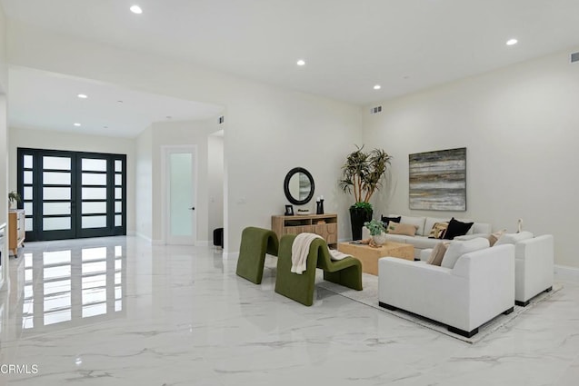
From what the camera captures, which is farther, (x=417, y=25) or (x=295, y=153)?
(x=295, y=153)

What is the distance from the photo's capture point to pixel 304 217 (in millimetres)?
6519

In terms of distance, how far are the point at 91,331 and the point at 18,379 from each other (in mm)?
760

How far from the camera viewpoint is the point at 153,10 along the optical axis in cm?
384

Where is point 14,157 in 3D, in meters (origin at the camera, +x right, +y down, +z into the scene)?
(-7.01, -0.91, 8.39)

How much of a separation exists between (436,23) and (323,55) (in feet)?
5.50

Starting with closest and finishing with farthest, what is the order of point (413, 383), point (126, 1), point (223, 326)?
point (413, 383) → point (223, 326) → point (126, 1)

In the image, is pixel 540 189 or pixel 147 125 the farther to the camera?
pixel 147 125

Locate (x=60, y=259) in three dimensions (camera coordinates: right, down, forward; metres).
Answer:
(-4.30, 1.25, 6.16)

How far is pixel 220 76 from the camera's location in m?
5.84

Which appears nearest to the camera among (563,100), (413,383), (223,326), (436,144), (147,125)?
(413,383)

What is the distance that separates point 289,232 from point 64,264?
13.0 feet

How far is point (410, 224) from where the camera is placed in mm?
6348

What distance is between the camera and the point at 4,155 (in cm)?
406

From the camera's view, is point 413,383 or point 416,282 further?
point 416,282

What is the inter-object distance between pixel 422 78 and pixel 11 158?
32.4ft

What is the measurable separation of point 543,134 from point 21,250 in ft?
33.5

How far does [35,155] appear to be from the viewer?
341 inches

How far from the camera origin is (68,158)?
9.10m

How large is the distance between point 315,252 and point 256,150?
10.7 feet

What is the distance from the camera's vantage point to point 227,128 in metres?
5.99

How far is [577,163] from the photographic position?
475 cm

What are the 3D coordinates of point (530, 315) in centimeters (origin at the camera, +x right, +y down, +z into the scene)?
(245, 125, 333)
